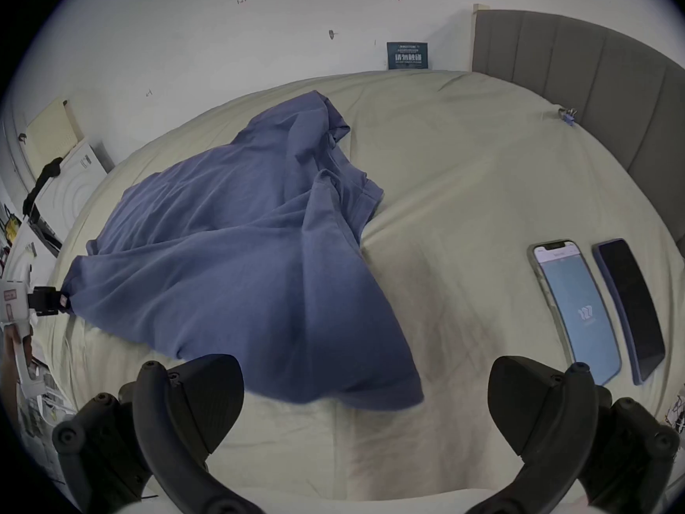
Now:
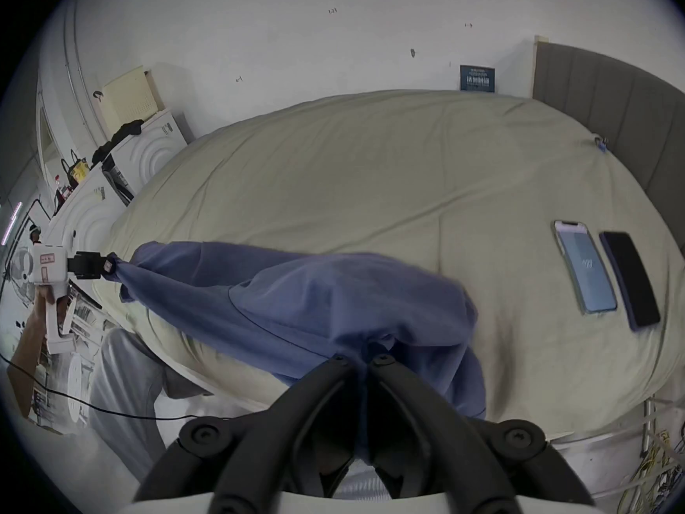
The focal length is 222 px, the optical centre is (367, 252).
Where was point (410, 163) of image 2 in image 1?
hidden
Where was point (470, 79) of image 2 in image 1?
[399, 57]
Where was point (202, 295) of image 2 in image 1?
moved
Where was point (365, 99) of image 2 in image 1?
[275, 93]
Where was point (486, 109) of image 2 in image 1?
[418, 85]
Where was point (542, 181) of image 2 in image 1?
[506, 176]
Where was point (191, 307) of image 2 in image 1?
moved
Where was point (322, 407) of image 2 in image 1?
on the gripper
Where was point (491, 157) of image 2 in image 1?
[424, 146]
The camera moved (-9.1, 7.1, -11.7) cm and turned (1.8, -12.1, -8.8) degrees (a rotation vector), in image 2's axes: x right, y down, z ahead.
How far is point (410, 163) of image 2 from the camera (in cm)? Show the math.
Same point in image 1: hidden, so can't triangulate
Depth by eye ~ 38.2 cm
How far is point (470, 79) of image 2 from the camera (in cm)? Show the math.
Same point in image 1: (399, 57)
Lens distortion: too large to triangulate
Depth by eye ~ 79.3 cm
